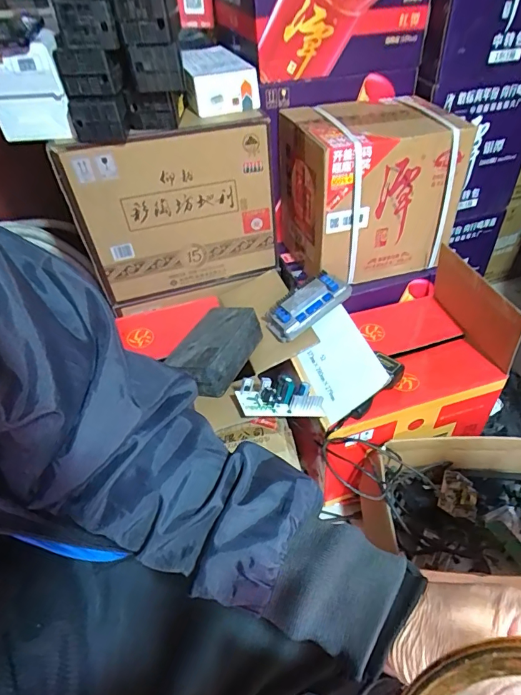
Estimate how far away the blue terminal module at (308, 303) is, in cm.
87.4
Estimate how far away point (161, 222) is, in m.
0.84
